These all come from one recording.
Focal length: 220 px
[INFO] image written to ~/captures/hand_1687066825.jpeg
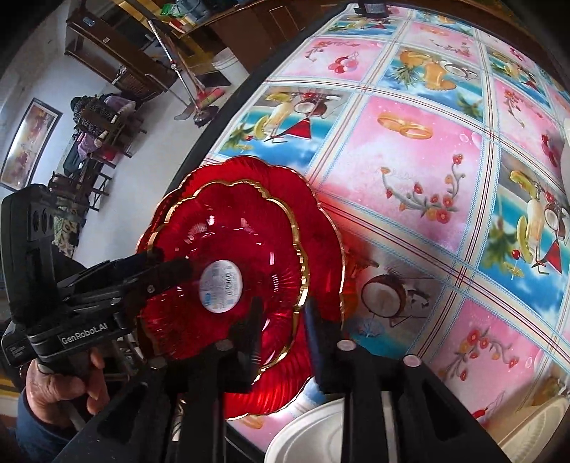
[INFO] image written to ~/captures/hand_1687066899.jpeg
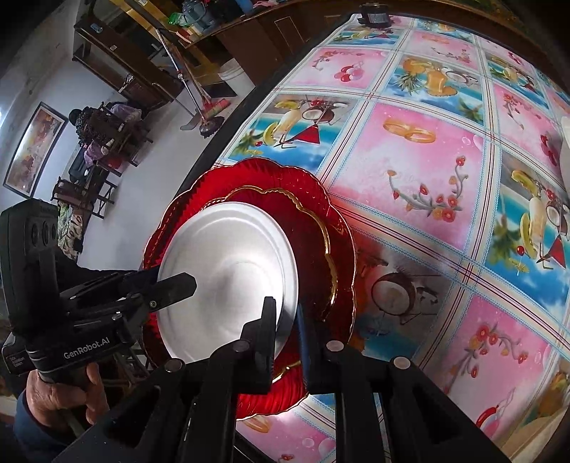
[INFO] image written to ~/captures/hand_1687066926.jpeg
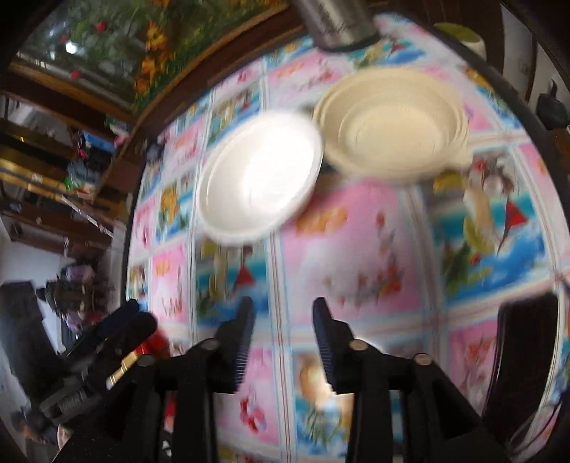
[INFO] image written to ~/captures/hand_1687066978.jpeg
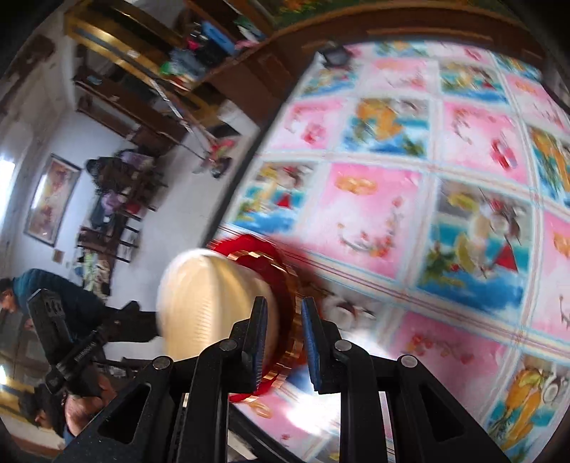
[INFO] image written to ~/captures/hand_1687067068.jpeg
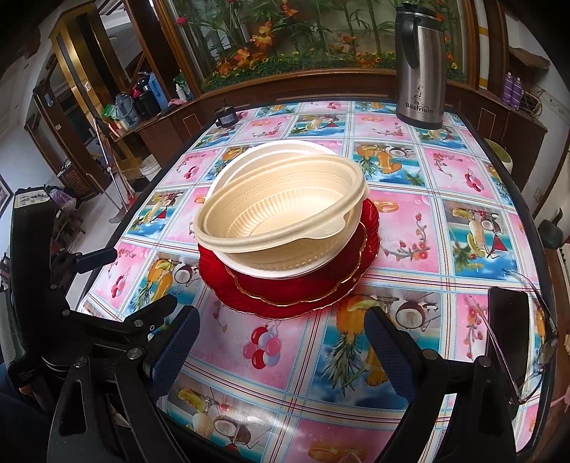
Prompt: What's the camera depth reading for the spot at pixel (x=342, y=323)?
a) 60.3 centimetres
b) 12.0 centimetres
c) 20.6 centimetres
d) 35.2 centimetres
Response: c

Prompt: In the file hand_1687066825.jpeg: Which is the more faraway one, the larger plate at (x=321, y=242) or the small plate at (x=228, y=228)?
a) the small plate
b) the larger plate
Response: a

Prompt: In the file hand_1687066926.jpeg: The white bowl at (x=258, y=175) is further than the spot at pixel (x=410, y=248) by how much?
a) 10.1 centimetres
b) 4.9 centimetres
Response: a

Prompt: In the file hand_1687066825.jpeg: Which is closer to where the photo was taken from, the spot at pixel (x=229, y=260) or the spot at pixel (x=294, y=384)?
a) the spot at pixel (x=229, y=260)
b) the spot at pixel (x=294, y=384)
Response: b

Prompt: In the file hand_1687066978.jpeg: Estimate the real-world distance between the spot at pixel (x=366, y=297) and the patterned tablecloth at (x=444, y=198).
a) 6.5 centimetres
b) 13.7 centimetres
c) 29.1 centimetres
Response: b

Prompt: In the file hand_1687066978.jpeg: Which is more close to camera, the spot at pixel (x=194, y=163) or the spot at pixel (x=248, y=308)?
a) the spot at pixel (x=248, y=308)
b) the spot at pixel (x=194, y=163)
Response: a

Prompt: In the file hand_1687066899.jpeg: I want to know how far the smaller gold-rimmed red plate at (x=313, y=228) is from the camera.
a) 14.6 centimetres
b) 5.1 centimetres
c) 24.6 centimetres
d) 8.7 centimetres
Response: a

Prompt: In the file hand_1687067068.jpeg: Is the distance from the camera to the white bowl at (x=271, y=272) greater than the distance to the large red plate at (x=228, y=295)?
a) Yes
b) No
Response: b

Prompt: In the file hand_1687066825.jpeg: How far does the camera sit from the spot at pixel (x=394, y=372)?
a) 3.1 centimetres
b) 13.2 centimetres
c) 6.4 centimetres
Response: c

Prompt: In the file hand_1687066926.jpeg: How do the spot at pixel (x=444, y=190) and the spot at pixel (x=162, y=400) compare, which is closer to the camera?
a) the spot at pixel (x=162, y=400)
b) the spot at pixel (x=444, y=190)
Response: a

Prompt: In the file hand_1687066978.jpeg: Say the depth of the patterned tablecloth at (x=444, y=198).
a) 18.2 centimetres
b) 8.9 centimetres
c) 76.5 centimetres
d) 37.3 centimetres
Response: a

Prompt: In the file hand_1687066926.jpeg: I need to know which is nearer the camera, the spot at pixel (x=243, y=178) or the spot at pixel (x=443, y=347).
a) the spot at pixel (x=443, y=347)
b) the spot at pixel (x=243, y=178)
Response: a

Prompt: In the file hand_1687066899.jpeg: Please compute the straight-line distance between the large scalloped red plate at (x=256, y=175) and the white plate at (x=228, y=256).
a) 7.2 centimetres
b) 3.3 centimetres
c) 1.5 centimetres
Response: a

